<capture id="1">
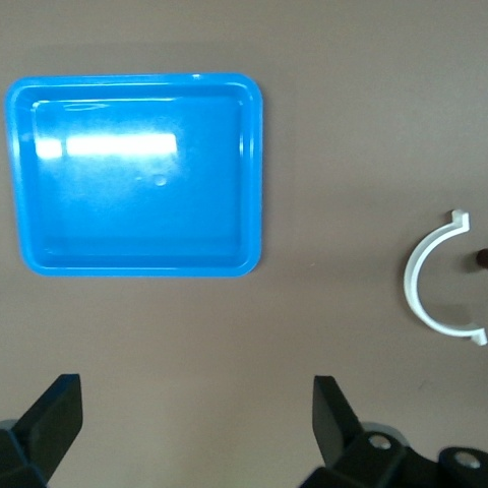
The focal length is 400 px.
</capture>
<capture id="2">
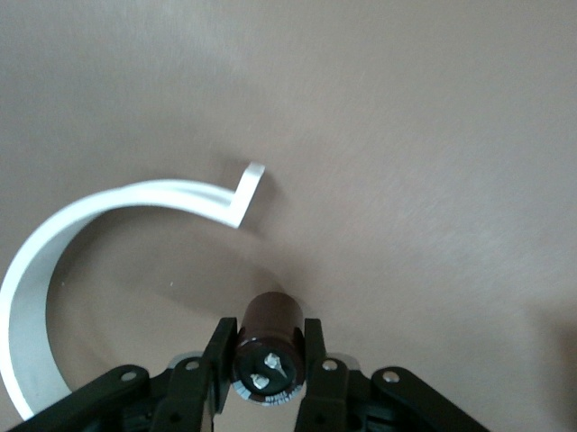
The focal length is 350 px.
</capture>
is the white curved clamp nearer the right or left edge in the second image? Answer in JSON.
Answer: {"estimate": "left"}
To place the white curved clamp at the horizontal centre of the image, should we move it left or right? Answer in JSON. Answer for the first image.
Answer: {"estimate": "left"}
